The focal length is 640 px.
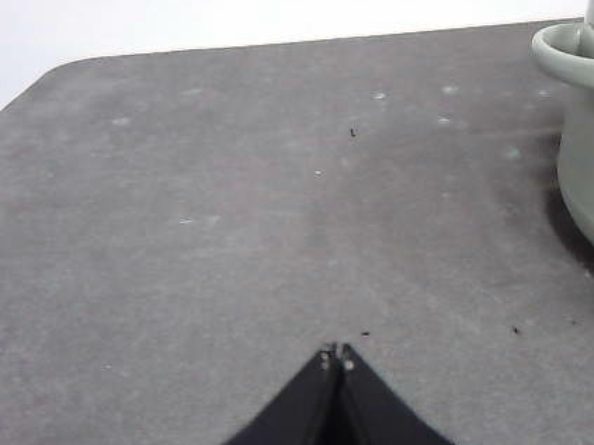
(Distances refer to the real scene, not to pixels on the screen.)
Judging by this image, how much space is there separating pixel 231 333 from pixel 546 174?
243 millimetres

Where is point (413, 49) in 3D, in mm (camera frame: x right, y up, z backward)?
(125, 185, -681)

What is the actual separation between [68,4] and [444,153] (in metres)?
0.490

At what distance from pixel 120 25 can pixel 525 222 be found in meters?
0.550

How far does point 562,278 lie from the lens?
0.330 m

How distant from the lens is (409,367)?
28.9 cm

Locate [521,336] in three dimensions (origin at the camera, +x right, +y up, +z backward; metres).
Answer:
(0.107, -0.054, -0.297)

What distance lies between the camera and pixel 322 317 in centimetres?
32.5

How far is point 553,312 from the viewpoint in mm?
308

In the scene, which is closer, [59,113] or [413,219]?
[413,219]

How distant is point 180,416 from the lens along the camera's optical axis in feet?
0.920

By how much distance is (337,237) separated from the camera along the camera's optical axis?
38.8cm

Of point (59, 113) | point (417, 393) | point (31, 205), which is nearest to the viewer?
point (417, 393)

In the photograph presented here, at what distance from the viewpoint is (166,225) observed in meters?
0.421

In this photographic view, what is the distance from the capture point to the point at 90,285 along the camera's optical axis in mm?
371

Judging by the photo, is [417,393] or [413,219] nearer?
[417,393]

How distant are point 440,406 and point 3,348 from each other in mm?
220

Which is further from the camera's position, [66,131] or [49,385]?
[66,131]

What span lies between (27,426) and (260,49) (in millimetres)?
541

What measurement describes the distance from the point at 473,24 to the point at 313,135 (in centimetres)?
35.6

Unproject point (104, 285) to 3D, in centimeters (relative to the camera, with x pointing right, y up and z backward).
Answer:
(-10.9, -3.6, -37.0)

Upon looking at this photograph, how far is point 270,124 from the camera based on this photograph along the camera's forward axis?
54.8cm

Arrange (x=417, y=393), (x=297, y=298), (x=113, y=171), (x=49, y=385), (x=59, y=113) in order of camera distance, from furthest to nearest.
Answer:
(x=59, y=113), (x=113, y=171), (x=297, y=298), (x=49, y=385), (x=417, y=393)
